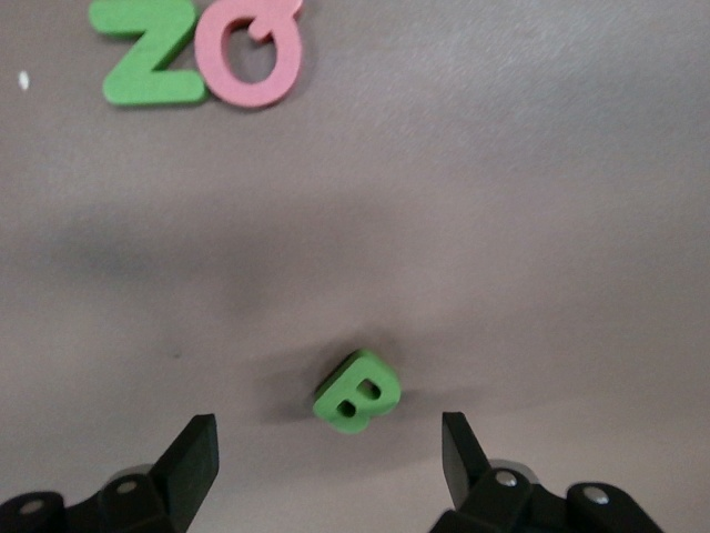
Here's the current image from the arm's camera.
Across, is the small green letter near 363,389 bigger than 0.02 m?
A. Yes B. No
A
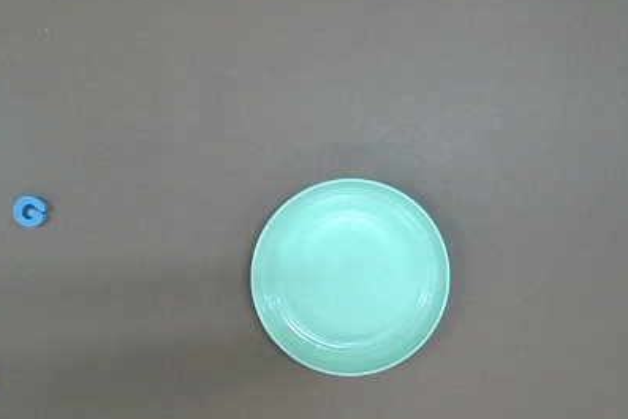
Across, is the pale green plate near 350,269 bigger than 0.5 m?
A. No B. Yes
A
